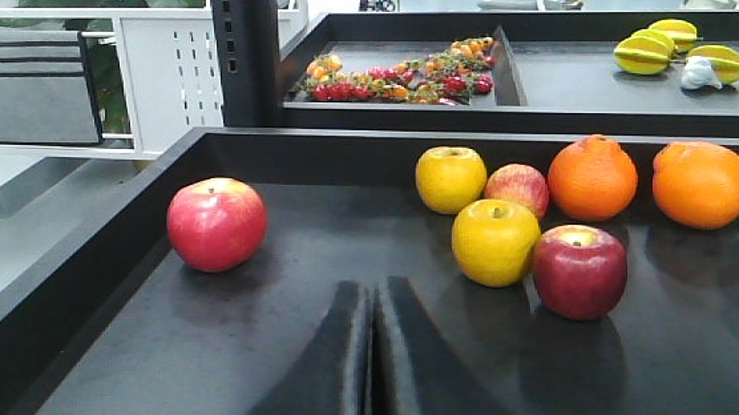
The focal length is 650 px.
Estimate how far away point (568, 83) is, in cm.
124.8
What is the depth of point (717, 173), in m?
0.69
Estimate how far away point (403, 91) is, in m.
1.17
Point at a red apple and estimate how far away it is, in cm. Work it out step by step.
Position in the image: (521, 184)
Edges: (492, 175), (548, 197)
Span in pixels = √((548 - 492)² + (197 - 175)²) = 60 px
True span ≈ 6.4 cm
Distance = focal length × true span / span in pixels = 650 × 6.4 / 60 = 69.3 cm
